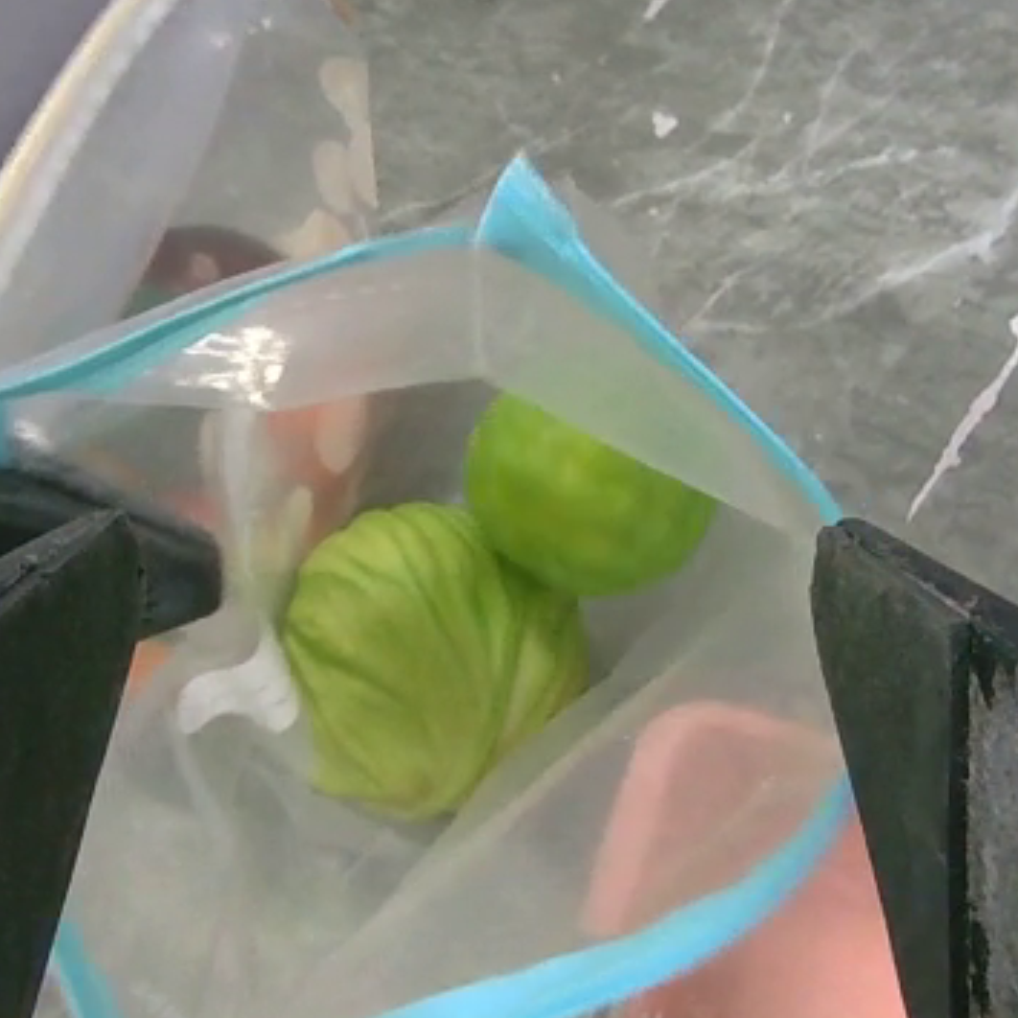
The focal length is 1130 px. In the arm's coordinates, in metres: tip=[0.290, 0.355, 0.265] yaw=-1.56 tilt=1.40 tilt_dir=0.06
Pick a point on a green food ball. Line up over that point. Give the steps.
Green food ball: pixel (470, 619)
Going straight down, the gripper lands at: (715, 779)
Error right in the image ≈ -0.062 m
Error up in the image ≈ 0.044 m
Image right, in the arm's axes = (cos(yaw), sin(yaw)) = (cos(-1.56), sin(-1.56)) = (0.011, -1.000)
Image up, in the arm's axes = (-sin(yaw), cos(yaw)) = (1.000, 0.011)
Move = error right × image right + error up × image up = -0.062 × (0.011, -1.000) + 0.044 × (1.000, 0.011) = (0.043, 0.062) m
Target = tip + move = (0.290, 0.355) + (0.043, 0.062) = (0.333, 0.417) m
Length of the move = √(0.043² + 0.062²) = 0.075 m
Lined up already (within 0.02 m)? 0.075 ≥ 0.02, so no
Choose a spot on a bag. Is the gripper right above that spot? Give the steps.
Bag: pixel (271, 930)
Going straight down, the gripper lands at: (715, 779)
Error right in the image ≈ -0.168 m
Error up in the image ≈ -0.027 m
Image right, in the arm's axes = (cos(yaw), sin(yaw)) = (cos(-1.56), sin(-1.56)) = (0.011, -1.000)
Image up, in the arm's axes = (-sin(yaw), cos(yaw)) = (1.000, 0.011)
Move = error right × image right + error up × image up = -0.168 × (0.011, -1.000) + (-0.027) × (1.000, 0.011) = (-0.029, 0.168) m
Target = tip + move = (0.290, 0.355) + (-0.029, 0.168) = (0.261, 0.523) m
Length of the move = √((-0.029)² + 0.168²) = 0.170 m
Lined up (within 0.02 m)? 0.170 ≥ 0.02, so no
